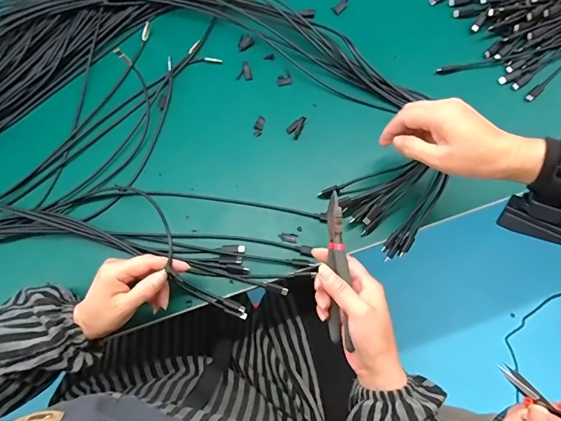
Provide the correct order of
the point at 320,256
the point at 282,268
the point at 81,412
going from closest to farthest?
the point at 81,412 < the point at 320,256 < the point at 282,268

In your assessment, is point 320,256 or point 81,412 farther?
point 320,256

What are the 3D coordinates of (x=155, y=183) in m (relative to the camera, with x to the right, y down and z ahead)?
(-0.160, -0.035, 0.520)

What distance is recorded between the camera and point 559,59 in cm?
55.0

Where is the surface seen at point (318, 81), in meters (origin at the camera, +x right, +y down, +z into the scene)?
(0.052, -0.176, 0.551)

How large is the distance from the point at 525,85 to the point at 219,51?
418 mm

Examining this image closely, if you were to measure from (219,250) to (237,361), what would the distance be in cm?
21.1

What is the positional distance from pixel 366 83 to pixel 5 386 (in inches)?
21.15

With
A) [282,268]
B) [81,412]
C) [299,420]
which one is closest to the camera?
[81,412]

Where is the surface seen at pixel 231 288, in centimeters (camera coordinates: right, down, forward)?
(-5.8, 9.2, 48.2)

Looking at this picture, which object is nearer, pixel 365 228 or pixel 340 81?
pixel 365 228

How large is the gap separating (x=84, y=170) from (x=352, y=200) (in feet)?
1.138

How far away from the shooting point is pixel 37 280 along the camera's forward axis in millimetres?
580

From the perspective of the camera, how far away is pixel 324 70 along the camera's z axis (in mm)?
546

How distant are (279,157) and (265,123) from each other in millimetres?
53

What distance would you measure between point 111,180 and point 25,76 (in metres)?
0.186

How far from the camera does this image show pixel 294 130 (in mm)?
531

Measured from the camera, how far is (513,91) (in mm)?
543

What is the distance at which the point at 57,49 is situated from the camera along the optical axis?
21.82 inches

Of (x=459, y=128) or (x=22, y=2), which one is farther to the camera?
(x=22, y=2)

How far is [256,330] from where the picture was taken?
0.622 m

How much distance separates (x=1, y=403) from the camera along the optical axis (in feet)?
1.342

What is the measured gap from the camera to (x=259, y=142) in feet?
1.746
